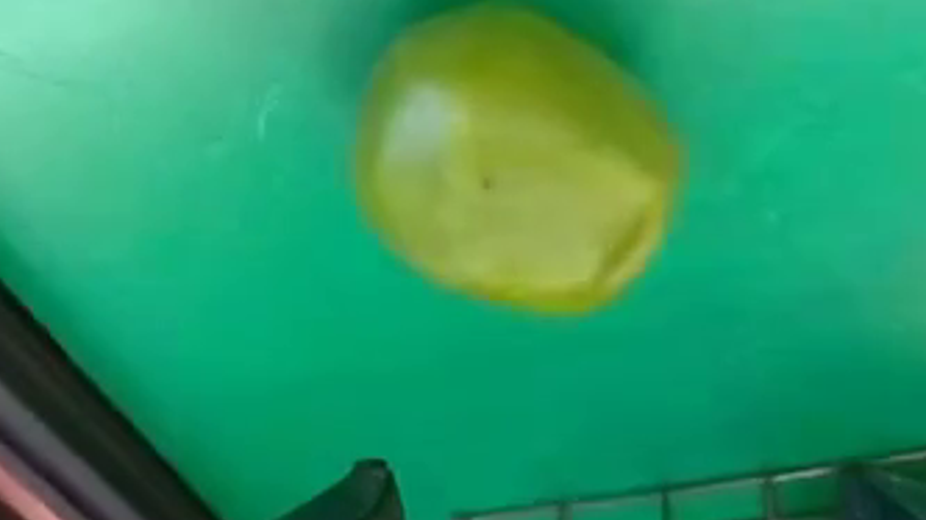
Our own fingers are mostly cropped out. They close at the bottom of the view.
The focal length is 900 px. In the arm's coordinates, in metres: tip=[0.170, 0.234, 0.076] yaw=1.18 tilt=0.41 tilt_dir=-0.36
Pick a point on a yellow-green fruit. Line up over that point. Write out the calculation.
Yellow-green fruit: at (518, 157)
Going straight down, the gripper lands at: (604, 286)
Error right in the image ≈ -0.012 m
Error up in the image ≈ 0.022 m
Image right, in the arm's axes = (cos(yaw), sin(yaw)) = (cos(1.18), sin(1.18)) = (0.381, 0.925)
Image up, in the arm's axes = (-sin(yaw), cos(yaw)) = (-0.925, 0.381)
Move = error right × image right + error up × image up = -0.012 × (0.381, 0.925) + 0.022 × (-0.925, 0.381) = (-0.025, -0.003) m
Target = tip + move = (0.170, 0.234) + (-0.025, -0.003) = (0.145, 0.231) m
Length of the move = √((-0.025)² + (-0.003)²) = 0.025 m
Lined up to begin with (within 0.02 m)? 0.025 ≥ 0.02, so no
